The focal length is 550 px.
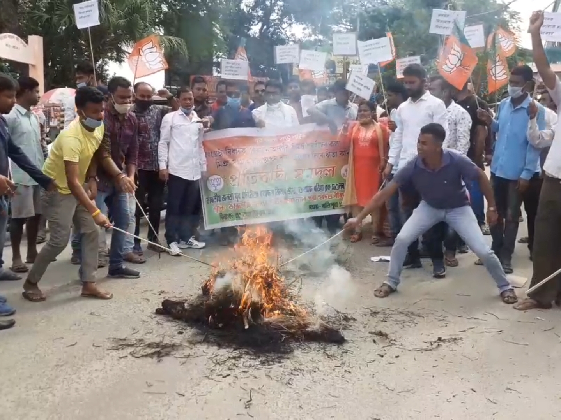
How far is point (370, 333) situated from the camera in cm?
449

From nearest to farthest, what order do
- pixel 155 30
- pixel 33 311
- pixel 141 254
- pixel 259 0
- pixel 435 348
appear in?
pixel 435 348 < pixel 33 311 < pixel 141 254 < pixel 259 0 < pixel 155 30

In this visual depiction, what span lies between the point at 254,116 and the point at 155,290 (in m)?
3.35

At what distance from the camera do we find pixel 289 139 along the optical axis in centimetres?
772

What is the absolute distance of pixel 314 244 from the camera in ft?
24.5

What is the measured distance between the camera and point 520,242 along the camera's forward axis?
7735 mm

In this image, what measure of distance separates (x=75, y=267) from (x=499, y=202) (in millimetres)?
4993

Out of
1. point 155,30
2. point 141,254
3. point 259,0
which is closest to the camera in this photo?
point 141,254

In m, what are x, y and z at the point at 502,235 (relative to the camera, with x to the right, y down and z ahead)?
(2.58, 0.29, 6.35)

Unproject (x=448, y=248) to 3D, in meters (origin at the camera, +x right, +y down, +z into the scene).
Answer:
(2.09, 0.48, 6.77)

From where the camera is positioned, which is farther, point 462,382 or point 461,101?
point 461,101

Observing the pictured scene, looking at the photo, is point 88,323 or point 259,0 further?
point 259,0

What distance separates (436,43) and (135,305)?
68.4 ft

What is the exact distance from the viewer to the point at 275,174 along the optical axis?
770 centimetres

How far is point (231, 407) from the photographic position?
10.7 feet

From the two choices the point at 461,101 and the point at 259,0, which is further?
the point at 259,0

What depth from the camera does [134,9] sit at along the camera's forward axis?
54.6ft

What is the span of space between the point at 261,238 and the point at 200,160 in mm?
2057

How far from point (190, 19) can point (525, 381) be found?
18341mm

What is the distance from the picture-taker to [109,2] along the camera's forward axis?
15.9 m

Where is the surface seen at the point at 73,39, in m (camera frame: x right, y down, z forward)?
(-6.11, -5.04, 16.40)

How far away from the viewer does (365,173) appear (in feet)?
25.3

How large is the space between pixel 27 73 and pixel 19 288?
7752 millimetres
